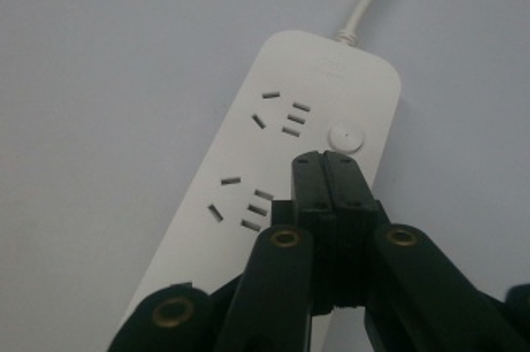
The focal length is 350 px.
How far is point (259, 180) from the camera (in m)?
0.138
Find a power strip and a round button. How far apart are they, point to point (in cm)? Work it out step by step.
Power strip: at (314, 104), depth ≈ 15.1 cm
Round button: at (346, 134), depth ≈ 14.5 cm
Difference in the image plane ≈ 1.9 cm
Depth difference = 15.1 - 14.5 = 0.6 cm
Distance = √(difference in the image plane² + depth difference²) = √(1.9² + 0.6²) = 2.0 cm
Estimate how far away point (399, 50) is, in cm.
20.2
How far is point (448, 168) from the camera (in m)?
0.177
